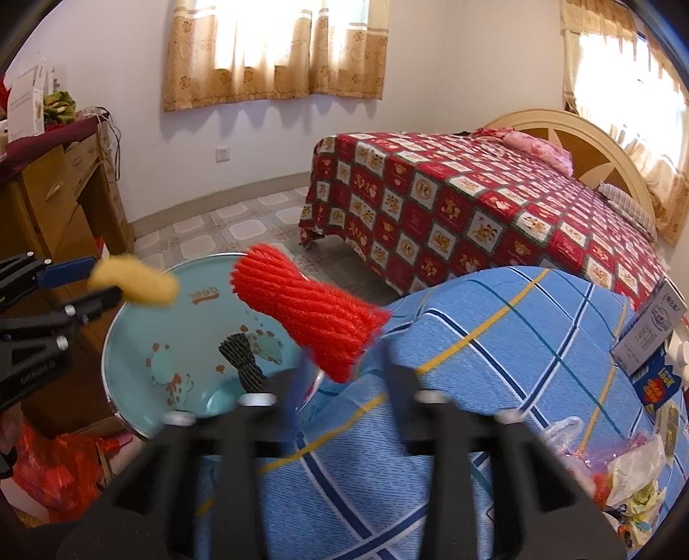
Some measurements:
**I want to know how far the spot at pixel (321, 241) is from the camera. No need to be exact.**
137 centimeters

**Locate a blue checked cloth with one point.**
(495, 345)

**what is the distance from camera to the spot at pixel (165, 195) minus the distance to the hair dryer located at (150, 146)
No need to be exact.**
not visible

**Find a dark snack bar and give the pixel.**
not visible

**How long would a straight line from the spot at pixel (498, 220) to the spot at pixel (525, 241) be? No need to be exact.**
8 centimeters

